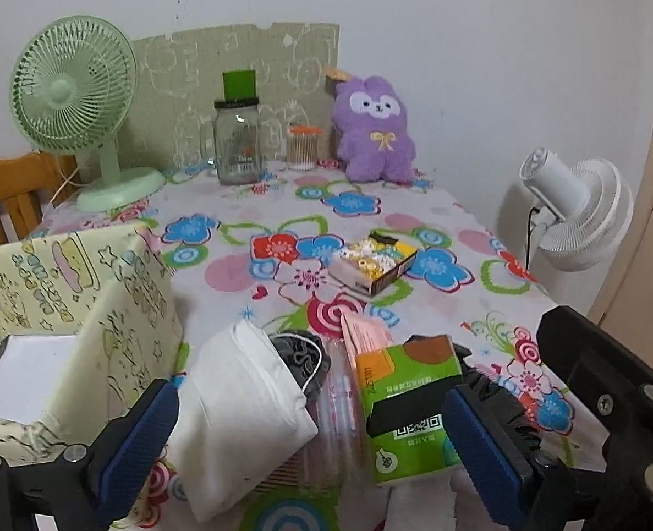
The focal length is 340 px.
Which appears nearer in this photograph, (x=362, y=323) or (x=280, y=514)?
(x=280, y=514)

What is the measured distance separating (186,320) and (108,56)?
37.9 cm

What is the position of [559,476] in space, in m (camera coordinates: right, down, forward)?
(0.053, 0.045, 0.050)

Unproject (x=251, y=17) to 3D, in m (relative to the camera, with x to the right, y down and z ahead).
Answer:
(-0.131, -0.465, 0.494)

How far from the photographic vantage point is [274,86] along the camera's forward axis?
57.9 cm

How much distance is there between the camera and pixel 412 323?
26.8cm

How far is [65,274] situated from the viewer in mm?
190

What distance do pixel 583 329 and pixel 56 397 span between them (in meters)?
0.165

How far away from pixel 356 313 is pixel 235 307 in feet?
0.332

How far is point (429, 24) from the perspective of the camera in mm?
537

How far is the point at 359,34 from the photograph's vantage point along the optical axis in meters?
0.541

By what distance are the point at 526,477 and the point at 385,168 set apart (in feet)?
1.749

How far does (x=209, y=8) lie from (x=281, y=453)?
68.5 centimetres

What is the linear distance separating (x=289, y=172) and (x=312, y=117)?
139mm

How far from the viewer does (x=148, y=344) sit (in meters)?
0.168

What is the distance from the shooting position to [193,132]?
597mm

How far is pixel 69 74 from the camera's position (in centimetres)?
29.9

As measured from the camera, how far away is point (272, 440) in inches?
4.82

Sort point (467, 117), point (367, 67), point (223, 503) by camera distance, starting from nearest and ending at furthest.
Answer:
point (223, 503)
point (367, 67)
point (467, 117)

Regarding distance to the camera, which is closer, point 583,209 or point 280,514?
point 280,514

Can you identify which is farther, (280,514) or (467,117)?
(467,117)

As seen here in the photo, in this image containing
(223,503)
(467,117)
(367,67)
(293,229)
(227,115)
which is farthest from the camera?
(467,117)

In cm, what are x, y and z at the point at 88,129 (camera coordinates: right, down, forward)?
(-33.3, -20.3, 36.7)
